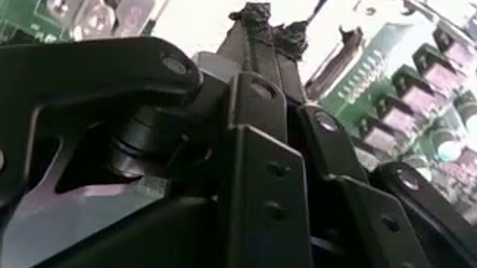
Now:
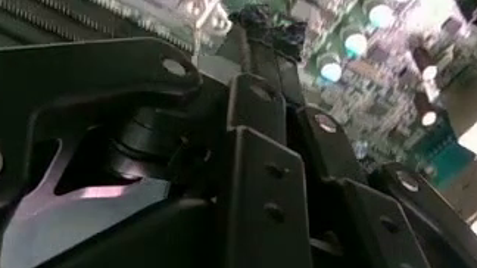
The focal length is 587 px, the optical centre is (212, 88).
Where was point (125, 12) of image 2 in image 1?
hidden
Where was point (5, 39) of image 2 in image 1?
hidden
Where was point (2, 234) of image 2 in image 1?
on the gripper
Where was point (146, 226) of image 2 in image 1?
on the gripper
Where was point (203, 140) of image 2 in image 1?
on the gripper
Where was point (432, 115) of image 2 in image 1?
out of view
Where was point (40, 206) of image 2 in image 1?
on the gripper
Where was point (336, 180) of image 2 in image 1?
on the gripper
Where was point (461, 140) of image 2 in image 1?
out of view
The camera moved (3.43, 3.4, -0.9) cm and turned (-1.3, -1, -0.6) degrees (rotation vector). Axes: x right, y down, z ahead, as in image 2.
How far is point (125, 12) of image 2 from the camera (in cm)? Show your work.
Match in image 1: hidden, so can't triangulate
Depth ≈ 22.0 cm
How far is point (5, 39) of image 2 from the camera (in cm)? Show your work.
Match in image 1: hidden, so can't triangulate
Depth ≈ 22.9 cm
